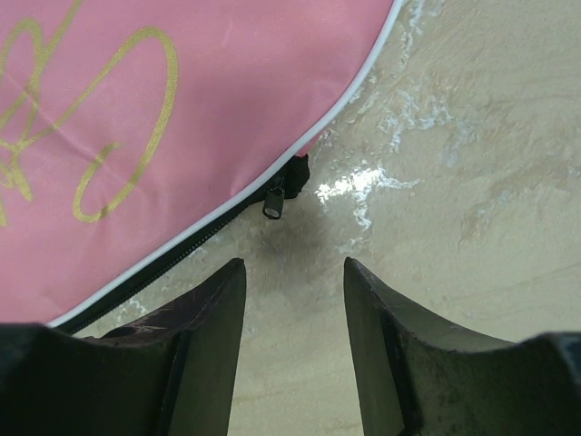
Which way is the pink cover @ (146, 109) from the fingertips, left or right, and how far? 50 millimeters to the left
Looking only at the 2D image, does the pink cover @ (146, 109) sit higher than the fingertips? yes
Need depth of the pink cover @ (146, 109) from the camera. 120 millimeters
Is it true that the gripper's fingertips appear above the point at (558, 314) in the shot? yes
